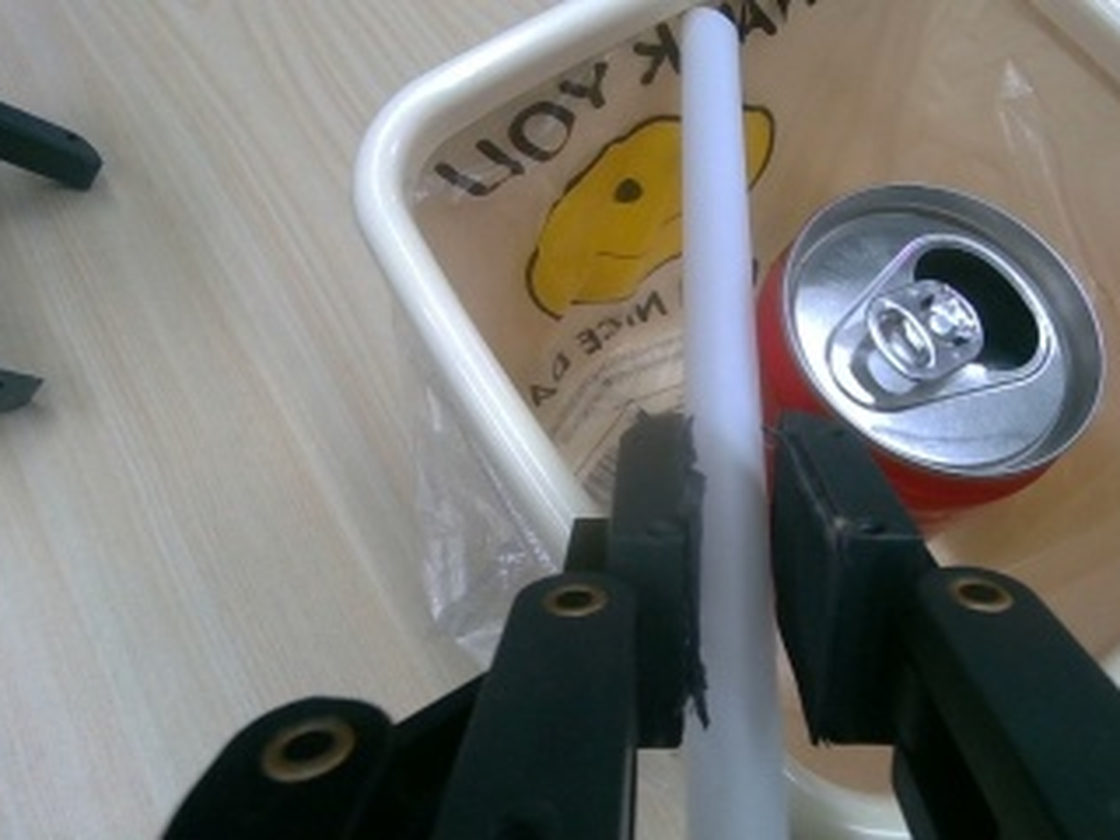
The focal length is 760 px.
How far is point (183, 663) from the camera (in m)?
0.238
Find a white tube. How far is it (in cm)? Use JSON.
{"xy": [736, 754], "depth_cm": 8.2}
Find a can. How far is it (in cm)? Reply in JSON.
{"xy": [932, 341], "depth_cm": 12.1}
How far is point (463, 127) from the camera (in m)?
0.150
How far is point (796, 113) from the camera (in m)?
0.217
